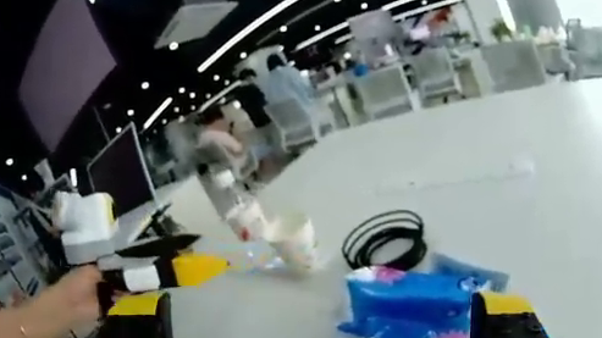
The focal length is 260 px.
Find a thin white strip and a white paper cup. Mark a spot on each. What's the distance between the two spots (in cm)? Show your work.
Thin white strip: at (271, 14), depth ≈ 372.0 cm
White paper cup: at (298, 239), depth ≈ 33.5 cm
Difference in the image plane ≈ 308.1 cm
Depth difference = 372.0 − 33.5 = 338.5 cm
Straight-line distance = √(difference in the image plane² + depth difference²) = √(308.1² + 338.5²) = 457.7 cm
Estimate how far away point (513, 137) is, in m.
0.45
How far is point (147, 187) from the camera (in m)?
0.59
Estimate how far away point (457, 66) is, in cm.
240.8
